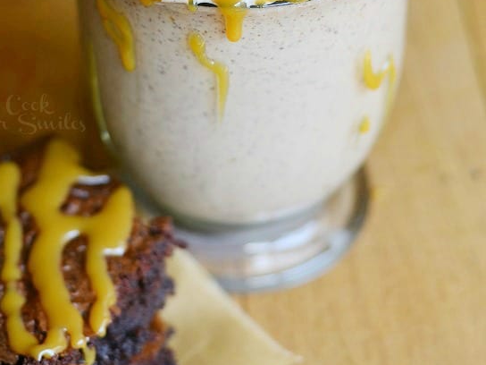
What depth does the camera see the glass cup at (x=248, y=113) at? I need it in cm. 39.8 cm
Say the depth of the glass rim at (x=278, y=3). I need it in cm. 36.8 cm
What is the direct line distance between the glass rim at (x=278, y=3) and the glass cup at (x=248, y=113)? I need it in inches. 1.7 in
